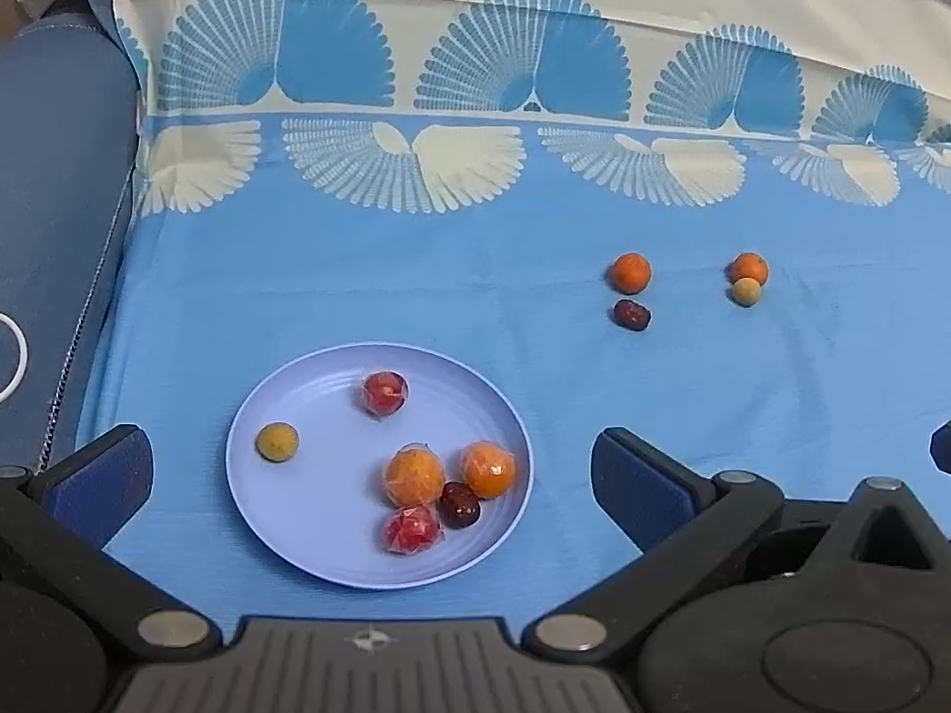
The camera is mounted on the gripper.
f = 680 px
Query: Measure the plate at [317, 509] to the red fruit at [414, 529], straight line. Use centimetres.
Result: 6.9 cm
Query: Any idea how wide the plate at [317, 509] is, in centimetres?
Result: 19.8 cm
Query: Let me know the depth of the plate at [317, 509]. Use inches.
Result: 16.2 in
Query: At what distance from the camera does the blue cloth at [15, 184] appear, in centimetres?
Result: 45.2 cm
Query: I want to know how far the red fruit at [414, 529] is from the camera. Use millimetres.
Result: 375 mm
